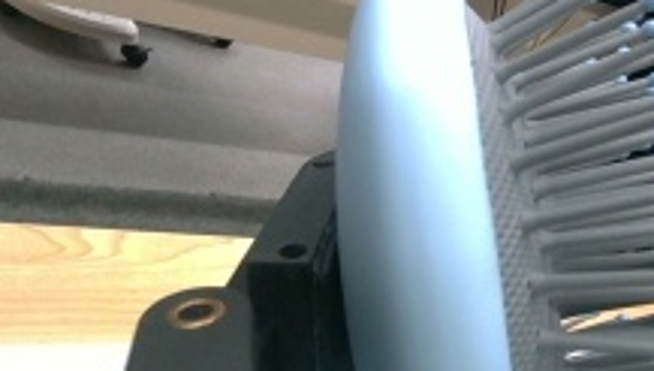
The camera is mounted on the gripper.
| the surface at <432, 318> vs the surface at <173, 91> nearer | The surface at <432, 318>. |
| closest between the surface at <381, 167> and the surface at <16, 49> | The surface at <381, 167>. |
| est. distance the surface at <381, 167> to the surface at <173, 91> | 172.4 cm. |
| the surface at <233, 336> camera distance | 7.2 cm. |
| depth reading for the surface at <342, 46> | 138.2 cm. |
